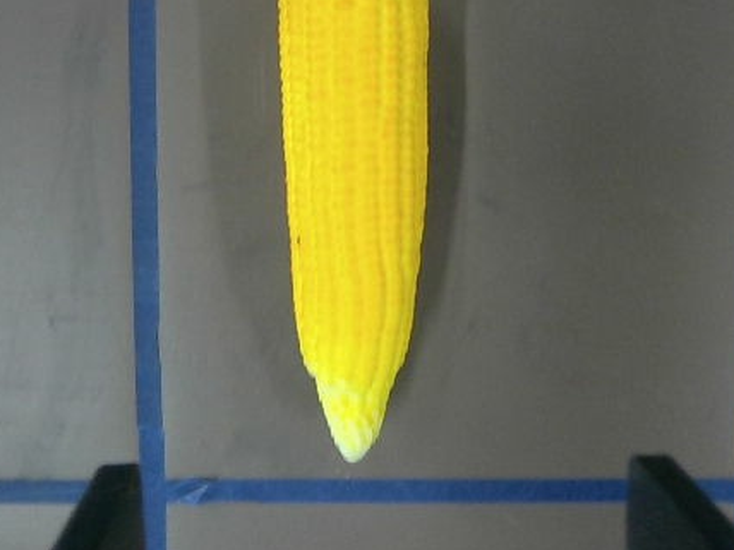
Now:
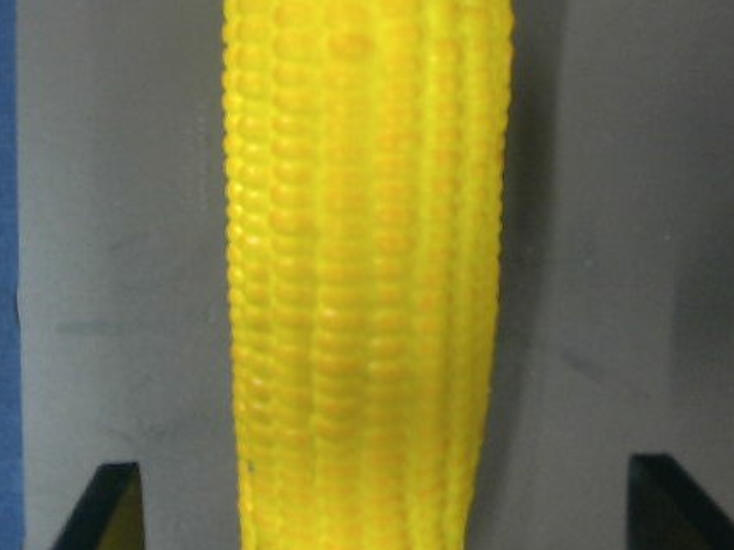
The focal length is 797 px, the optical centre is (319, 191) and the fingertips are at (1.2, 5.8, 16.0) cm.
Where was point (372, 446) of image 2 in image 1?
[362, 210]
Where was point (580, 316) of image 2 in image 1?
[484, 172]
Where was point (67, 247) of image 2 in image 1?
[186, 139]
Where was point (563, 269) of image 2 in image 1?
[473, 144]
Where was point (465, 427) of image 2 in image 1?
[410, 208]
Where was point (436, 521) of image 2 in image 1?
[397, 260]
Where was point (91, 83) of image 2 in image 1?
[198, 42]
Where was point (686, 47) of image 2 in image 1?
[535, 11]
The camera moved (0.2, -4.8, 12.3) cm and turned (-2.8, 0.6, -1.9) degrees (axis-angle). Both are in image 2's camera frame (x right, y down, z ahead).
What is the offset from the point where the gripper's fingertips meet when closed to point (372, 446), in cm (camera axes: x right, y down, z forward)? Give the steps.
Same point in image 1: (362, 210)
Lens distortion: small
Corrected for the turn = (362, 210) rotated by (2.8, -0.6, 1.9) degrees = (354, 172)
Parallax in y = 172 - 446 = -274 px
Pixels from centre = 172 - 191 = -19 px
Depth = (focal length × move down - pixels from centre × move ahead) / parallax = (797 × (-4.8) - (-19) × 12.3) / (-274) = (-3825.6 - (-233.7)) / (-274) = -3591.9 / (-274) = 13.1 cm
Right of the camera = (x - centre x) × depth / focal length = (372 - 319) × 13.1 / 797 = 0.9 cm
Down from the camera = (y - centre y) × depth / focal length = (446 - 191) × 13.1 / 797 = 4.2 cm
From the fingertips = (right, down, depth) - fingertips = (0.9, 4.2, 13.1) - (1.2, 5.8, 16.0) = (-0.3, -1.6, -2.9) cm
If I closed now, would that point be between the fingertips? no
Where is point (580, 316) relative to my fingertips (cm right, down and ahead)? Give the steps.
Same point in image 1: (484, 172)
Lens distortion: small
Corrected for the turn = (484, 172) rotated by (2.8, -0.6, 1.9) degrees = (477, 138)
Parallax in y = 138 - 316 = -178 px
Pixels from centre = 138 - 191 = -53 px
Depth = (focal length × move down - pixels from centre × move ahead) / parallax = (797 × (-4.8) - (-53) × 12.3) / (-178) = (-3825.6 - (-651.9)) / (-178) = -3173.7 / (-178) = 17.8 cm
Right of the camera = (x - centre x) × depth / focal length = (580 - 319) × 17.8 / 797 = 5.8 cm
Down from the camera = (y - centre y) × depth / focal length = (316 - 191) × 17.8 / 797 = 2.8 cm
From the fingertips = (right, down, depth) - fingertips = (5.8, 2.8, 17.8) - (1.2, 5.8, 16.0) = (4.6, -3.0, 1.8) cm
If I closed now, would that point be between the fingertips? no
